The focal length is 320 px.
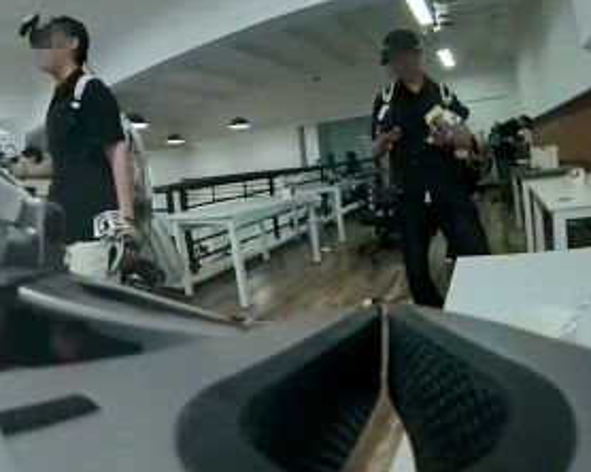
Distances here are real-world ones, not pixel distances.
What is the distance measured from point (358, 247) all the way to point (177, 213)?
1.964 meters

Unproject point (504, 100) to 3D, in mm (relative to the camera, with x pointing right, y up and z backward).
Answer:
(3398, 2109, -4163)

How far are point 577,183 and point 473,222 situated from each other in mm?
656

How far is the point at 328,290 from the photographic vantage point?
2714 mm

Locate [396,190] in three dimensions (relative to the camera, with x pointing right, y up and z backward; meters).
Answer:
(0.520, 0.227, -1.604)

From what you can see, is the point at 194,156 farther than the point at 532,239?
Yes

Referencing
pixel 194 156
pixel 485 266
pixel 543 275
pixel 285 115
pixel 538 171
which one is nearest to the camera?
pixel 543 275

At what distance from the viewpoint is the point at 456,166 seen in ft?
4.782

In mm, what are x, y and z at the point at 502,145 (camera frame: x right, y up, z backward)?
(2814, 1140, -3650)

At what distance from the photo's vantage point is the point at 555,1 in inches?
75.36

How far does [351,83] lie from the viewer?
4330 mm

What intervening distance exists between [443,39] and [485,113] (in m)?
1.466

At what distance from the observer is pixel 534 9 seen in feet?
8.650

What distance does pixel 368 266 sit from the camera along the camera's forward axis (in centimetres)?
307.2

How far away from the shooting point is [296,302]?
8.487ft

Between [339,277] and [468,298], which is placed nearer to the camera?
[468,298]

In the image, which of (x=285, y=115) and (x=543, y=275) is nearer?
(x=543, y=275)

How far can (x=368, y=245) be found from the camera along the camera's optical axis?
370.6cm

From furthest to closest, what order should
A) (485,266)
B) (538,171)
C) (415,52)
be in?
1. (538,171)
2. (415,52)
3. (485,266)

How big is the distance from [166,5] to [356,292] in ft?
10.269

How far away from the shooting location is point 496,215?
3774 millimetres

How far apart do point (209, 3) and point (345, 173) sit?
2.913 m

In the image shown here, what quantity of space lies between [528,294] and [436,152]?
1.071m
